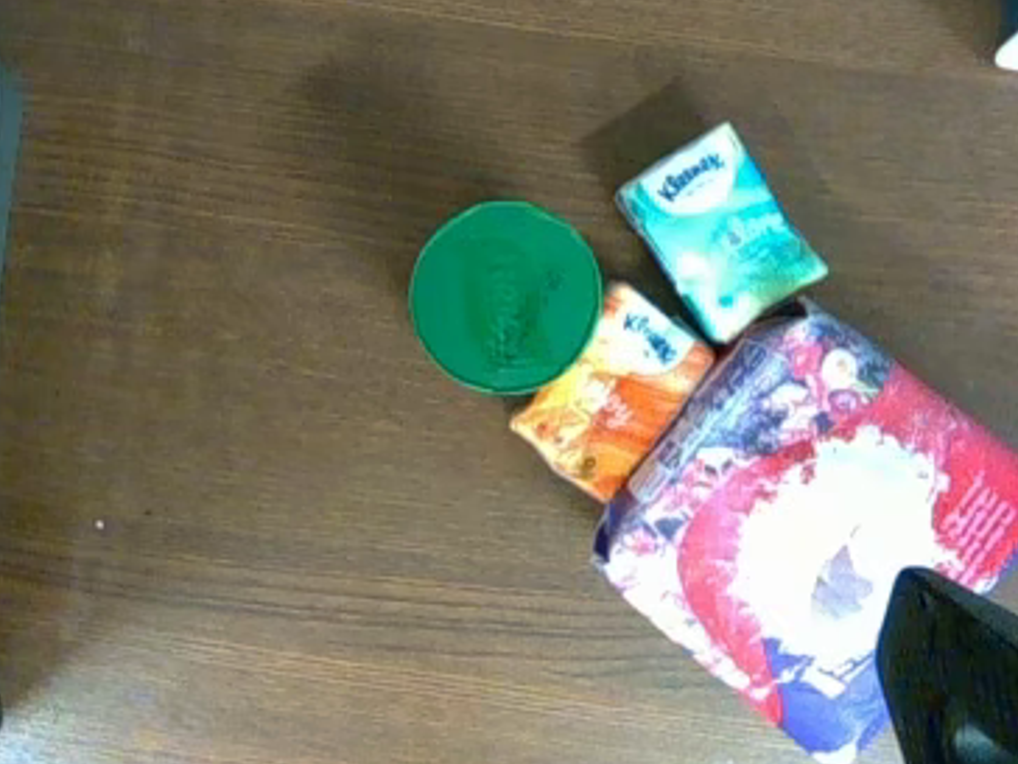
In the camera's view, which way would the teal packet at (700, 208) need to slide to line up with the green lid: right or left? left
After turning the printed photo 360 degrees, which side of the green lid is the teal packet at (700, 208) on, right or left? right
